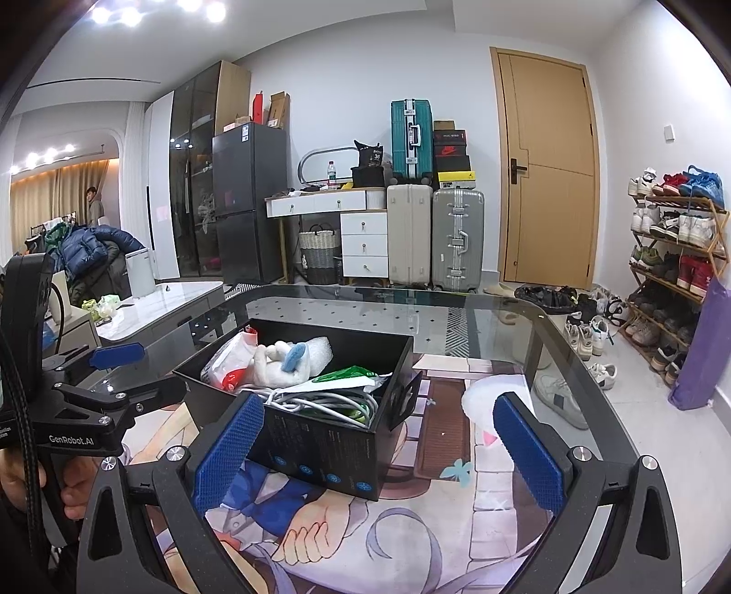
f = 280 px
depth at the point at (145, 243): 95 inches.
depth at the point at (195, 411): 8 inches.
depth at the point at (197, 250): 95 inches.
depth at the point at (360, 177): 72 inches.
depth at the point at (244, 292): 26 inches.
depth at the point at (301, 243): 86 inches.
